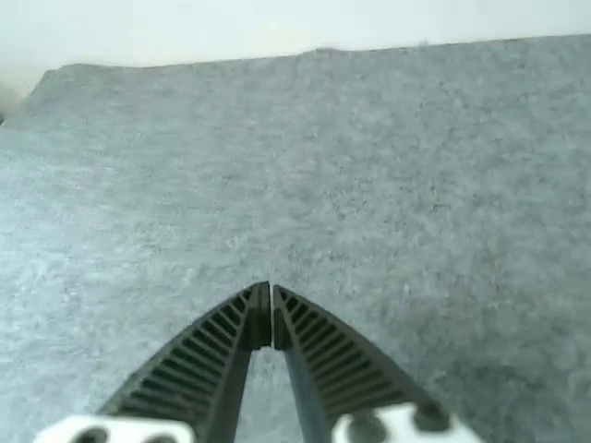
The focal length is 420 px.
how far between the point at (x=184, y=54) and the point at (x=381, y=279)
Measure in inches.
About 15.4 inches
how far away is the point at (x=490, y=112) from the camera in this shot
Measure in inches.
About 14.6 inches
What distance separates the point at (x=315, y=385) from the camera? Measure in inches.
About 3.5 inches
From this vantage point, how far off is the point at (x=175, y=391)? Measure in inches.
About 3.4 inches
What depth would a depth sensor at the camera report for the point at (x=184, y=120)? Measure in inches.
About 17.2 inches
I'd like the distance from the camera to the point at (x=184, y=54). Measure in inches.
About 20.4 inches
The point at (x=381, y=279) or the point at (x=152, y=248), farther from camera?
The point at (x=152, y=248)
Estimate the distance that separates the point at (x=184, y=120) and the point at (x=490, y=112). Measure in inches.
About 11.7 inches
